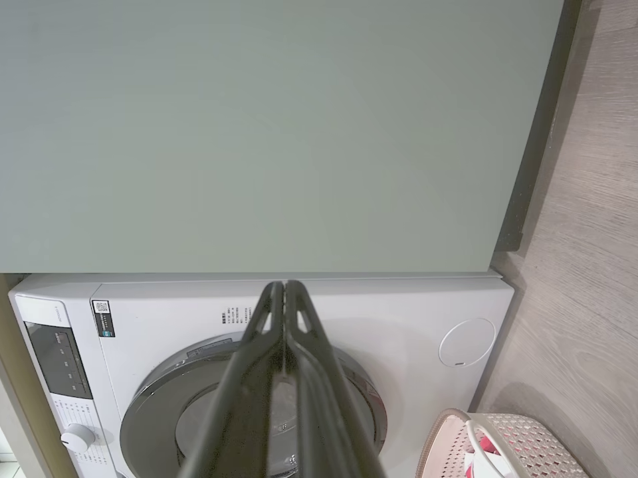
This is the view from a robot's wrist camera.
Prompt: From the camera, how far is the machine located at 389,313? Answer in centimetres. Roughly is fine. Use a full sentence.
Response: From the lens, the machine located at 389,313 is about 58 centimetres away.

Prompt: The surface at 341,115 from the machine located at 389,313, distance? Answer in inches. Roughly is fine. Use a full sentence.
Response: The distance from the surface at 341,115 to the machine located at 389,313 is 13 inches.

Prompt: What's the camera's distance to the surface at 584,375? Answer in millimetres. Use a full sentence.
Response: Along the camera's viewing axis, the surface at 584,375 is 511 millimetres out.

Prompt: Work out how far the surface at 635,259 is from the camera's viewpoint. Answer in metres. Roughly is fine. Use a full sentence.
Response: The surface at 635,259 is at a depth of 0.46 metres.

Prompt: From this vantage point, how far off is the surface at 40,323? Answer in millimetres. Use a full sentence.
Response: The estimated depth of the surface at 40,323 from the camera is 469 millimetres.

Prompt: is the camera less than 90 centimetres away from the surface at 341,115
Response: yes

